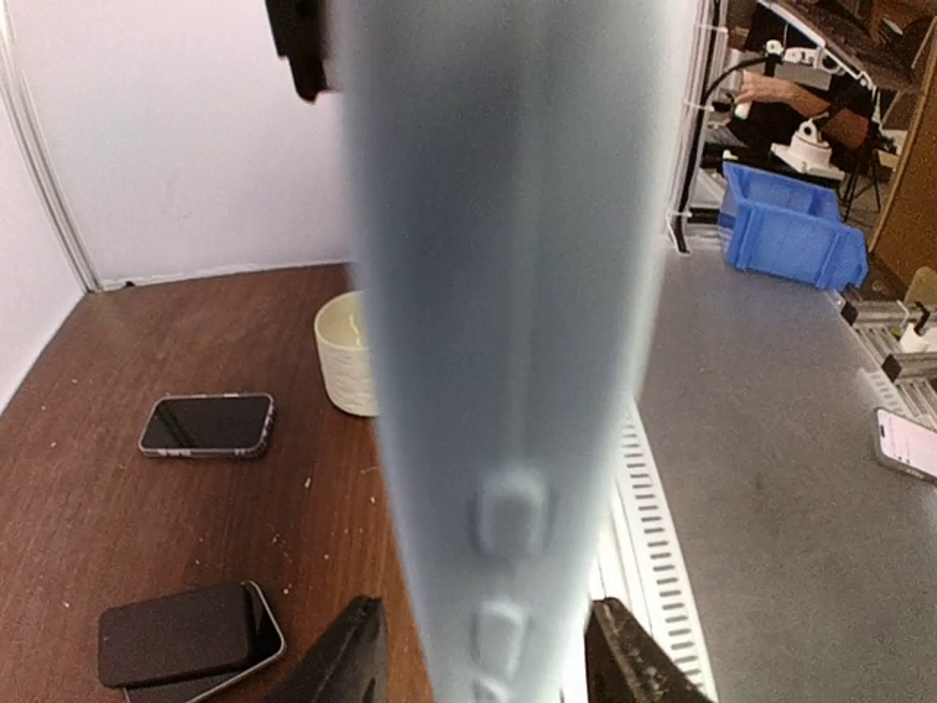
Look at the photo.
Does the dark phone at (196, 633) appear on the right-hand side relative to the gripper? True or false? false
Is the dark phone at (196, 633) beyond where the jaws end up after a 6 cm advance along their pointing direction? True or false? true
